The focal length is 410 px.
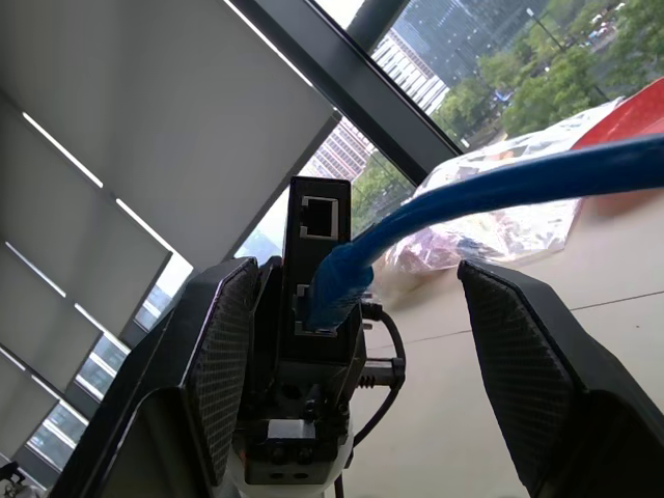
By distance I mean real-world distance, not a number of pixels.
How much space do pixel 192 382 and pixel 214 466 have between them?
18mm

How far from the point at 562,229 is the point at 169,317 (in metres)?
0.471

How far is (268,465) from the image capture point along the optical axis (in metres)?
0.150

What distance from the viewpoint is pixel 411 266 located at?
2.027 feet

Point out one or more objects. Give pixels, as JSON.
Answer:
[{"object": "blue Ethernet cable", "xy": [487, 187]}]

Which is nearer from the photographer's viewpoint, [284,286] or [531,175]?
[531,175]

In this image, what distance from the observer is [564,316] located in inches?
2.74

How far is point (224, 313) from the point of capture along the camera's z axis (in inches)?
2.98

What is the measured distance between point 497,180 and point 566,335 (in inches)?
1.11

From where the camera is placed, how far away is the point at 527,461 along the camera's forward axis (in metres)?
0.071

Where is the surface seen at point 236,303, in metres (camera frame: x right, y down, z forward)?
(-0.019, 0.011, 0.084)

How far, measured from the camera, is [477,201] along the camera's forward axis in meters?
0.062

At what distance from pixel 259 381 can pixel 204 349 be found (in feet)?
0.288

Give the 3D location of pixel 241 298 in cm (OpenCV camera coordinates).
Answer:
(-1.9, 1.1, 8.9)

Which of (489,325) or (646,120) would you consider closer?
(489,325)

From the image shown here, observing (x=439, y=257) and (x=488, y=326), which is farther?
(x=439, y=257)

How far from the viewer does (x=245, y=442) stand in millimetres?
149

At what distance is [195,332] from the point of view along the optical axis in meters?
0.065
